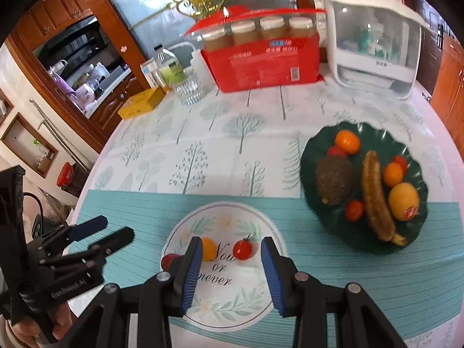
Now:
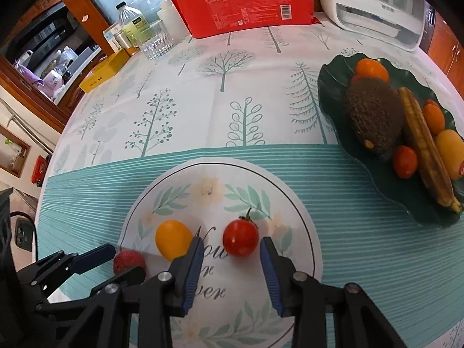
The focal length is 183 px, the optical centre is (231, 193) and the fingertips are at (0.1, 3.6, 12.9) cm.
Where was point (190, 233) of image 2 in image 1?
[214, 246]
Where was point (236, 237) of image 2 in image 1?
[240, 249]
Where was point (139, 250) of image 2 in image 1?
[179, 254]
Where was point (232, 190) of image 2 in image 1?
[241, 223]
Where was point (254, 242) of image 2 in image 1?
[250, 253]
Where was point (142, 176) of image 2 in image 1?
[182, 207]
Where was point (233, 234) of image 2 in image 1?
[239, 248]
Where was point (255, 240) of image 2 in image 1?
[250, 252]
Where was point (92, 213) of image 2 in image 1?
[139, 226]
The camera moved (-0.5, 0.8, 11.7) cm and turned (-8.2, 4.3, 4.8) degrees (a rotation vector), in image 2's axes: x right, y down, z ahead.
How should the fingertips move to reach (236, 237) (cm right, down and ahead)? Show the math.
Match in image 1: (240, 249)
Lens distortion: too large to triangulate
Depth by eye ≈ 12.7 cm
Right of the camera = (x − centre x) × depth / focal length = (236 − 231) × 12.7 / 183 = 0.3 cm
Down from the camera = (y − centre y) × depth / focal length = (237 − 193) × 12.7 / 183 = 3.1 cm
Offset = (right, down, depth) − fingertips = (0.3, 3.1, 12.7) − (0.1, 3.6, 12.9) = (0.2, -0.5, -0.2) cm
Between the fingers? yes
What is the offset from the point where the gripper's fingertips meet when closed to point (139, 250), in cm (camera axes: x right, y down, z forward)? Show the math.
Match in image 1: (179, 254)
Lens distortion: too large to triangulate
Depth by eye ≈ 16.6 cm
Right of the camera ≈ -9.5 cm
Down from the camera ≈ 5.9 cm
Offset = (right, down, depth) − fingertips = (-9.5, 5.9, 16.6) − (0.1, 3.6, 12.9) = (-9.6, 2.3, 3.7) cm
Between the fingers? no
